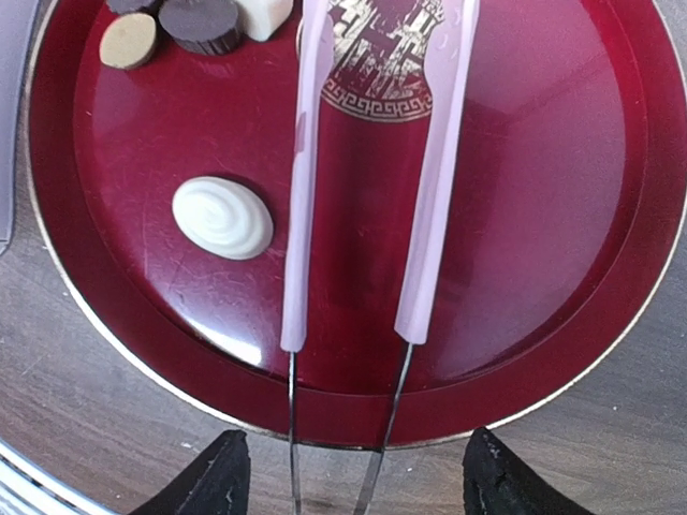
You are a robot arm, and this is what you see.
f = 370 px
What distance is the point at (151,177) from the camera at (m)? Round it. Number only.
0.13

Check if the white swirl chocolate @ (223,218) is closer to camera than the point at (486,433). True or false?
false

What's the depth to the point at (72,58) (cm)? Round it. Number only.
12

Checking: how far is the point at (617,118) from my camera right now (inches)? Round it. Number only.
5

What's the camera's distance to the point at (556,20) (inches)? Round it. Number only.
5

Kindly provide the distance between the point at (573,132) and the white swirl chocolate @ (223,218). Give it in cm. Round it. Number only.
15

